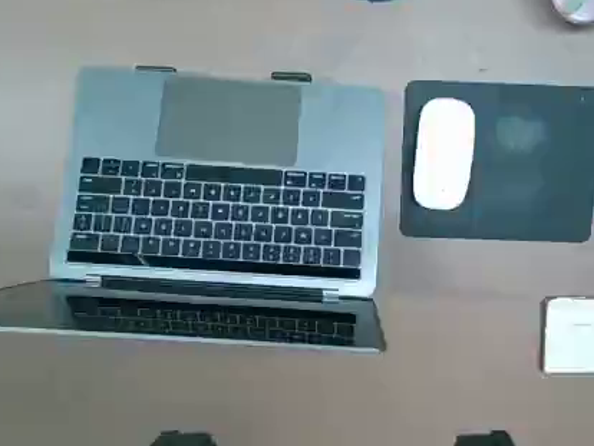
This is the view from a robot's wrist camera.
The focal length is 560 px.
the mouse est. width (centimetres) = 5.8
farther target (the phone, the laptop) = phone
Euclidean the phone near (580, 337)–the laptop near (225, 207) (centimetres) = 40.0
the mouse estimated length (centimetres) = 11.4
